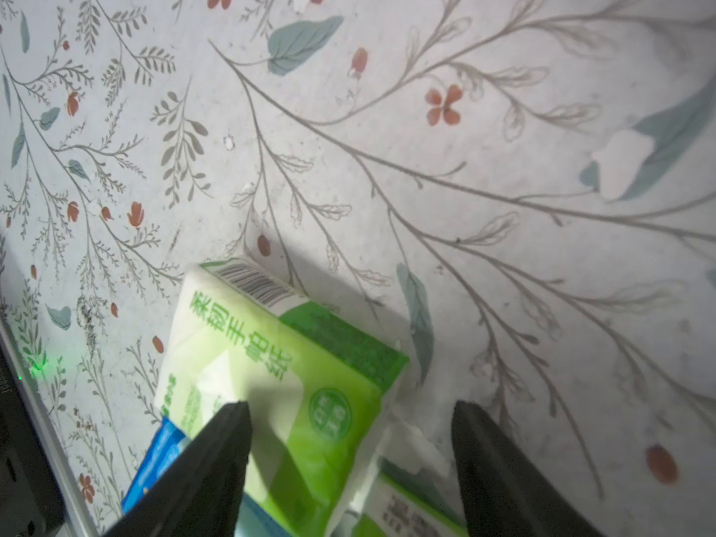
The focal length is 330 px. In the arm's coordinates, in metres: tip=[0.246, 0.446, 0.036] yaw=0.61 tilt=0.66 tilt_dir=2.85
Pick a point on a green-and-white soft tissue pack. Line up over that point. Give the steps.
Green-and-white soft tissue pack: pixel (281, 381)
Spot straight below the gripper: (351, 424)
Error right in the image ≈ -0.017 m
Error up in the image ≈ 0.013 m
Image right, in the arm's axes = (cos(yaw), sin(yaw)) = (cos(0.61), sin(0.61)) = (0.820, 0.573)
Image up, in the arm's axes = (-sin(yaw), cos(yaw)) = (-0.573, 0.820)
Move = error right · image right + error up · image up = -0.017 · (0.820, 0.573) + 0.013 · (-0.573, 0.820) = (-0.021, 0.001) m
New position = tip + move = (0.246, 0.446) + (-0.021, 0.001) = (0.225, 0.447) m
Distance to move = √((-0.021)² + 0.001²) = 0.021 m
Already lined up (within 0.02 m)? 0.021 ≥ 0.02, so no
